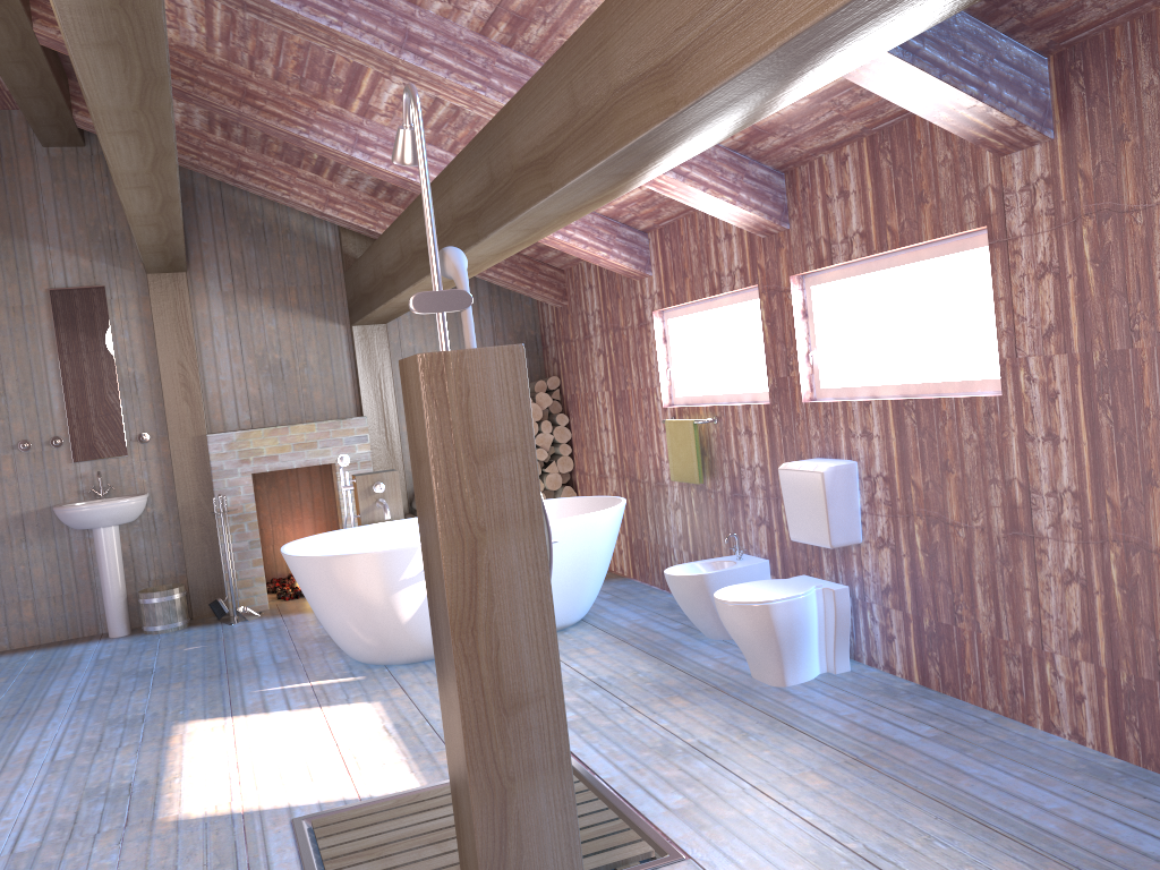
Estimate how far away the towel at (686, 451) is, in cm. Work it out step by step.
Opposite edges: (681, 419), (688, 483)
True span ≈ 36.3 cm
Span in the image = √((688 - 681)² + (483 - 419)²) = 64 px
Focal length ≈ 1000 px
Depth = focal length × true span / span in the image = 1000 × 36.3 / 64 = 567.2 cm
